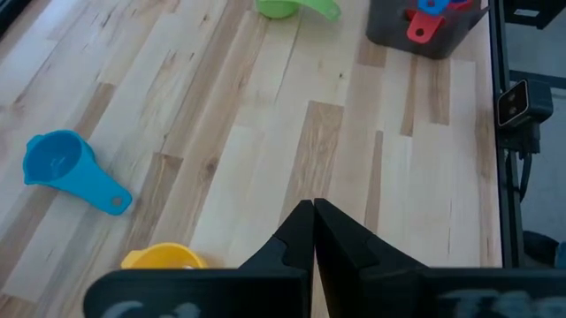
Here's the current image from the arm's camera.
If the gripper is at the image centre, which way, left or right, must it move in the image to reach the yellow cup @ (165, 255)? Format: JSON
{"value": "left"}
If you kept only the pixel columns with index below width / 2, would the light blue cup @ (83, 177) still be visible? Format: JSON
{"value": "yes"}
